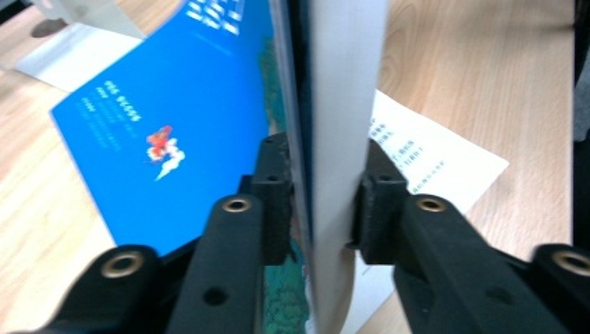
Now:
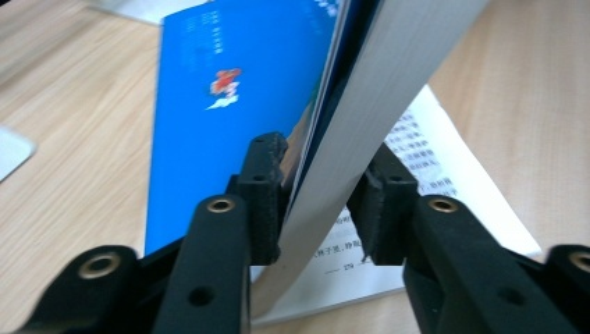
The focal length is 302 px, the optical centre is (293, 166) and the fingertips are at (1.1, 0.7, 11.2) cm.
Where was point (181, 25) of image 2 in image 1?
[79, 108]
